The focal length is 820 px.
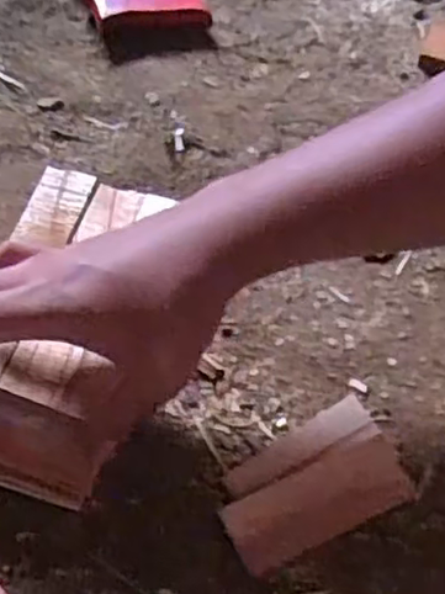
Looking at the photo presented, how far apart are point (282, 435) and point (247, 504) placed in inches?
1.89

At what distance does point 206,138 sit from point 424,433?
0.248 metres

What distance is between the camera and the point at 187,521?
17.22 inches

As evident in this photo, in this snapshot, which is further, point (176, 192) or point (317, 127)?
point (317, 127)

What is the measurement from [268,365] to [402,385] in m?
0.078

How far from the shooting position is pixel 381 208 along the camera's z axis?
1.344 feet

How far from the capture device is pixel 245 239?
1.315 ft

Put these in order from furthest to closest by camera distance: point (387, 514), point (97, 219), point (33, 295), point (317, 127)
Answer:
point (317, 127), point (97, 219), point (387, 514), point (33, 295)

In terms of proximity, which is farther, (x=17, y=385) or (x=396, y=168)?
(x=17, y=385)

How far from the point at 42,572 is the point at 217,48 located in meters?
0.411

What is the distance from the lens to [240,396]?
0.490 m

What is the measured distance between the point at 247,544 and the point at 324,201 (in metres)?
0.179

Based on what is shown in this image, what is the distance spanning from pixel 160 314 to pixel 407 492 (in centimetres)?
17.1

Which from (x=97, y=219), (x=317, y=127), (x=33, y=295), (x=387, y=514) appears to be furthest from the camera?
(x=317, y=127)

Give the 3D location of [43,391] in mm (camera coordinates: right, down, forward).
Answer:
(-99, 52, 452)

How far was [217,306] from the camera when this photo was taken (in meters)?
0.400

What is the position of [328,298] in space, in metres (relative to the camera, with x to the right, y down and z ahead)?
(0.065, 0.000, 0.524)

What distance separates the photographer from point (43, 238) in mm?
518

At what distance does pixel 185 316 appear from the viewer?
39.4 cm

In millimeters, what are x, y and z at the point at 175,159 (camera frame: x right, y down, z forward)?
(-33, -97, 570)

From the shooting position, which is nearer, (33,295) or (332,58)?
(33,295)

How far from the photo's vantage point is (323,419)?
1.570 feet

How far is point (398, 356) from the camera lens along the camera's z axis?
0.508 m
